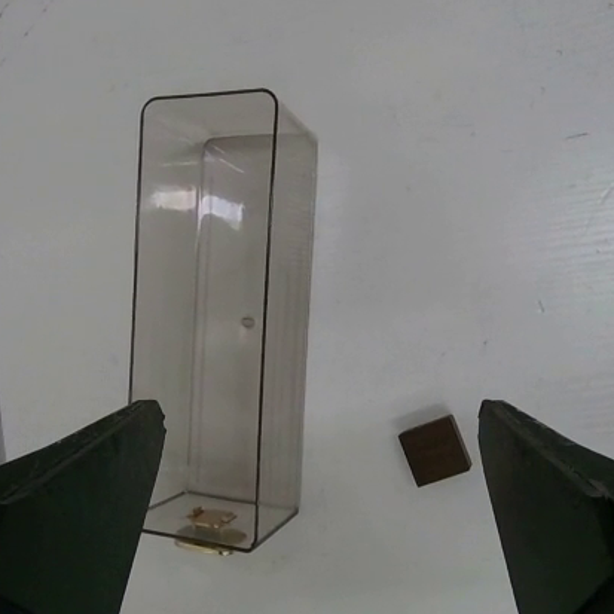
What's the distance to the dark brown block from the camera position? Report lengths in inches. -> 12.1 in.
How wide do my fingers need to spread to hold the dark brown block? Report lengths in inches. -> 1.2 in.
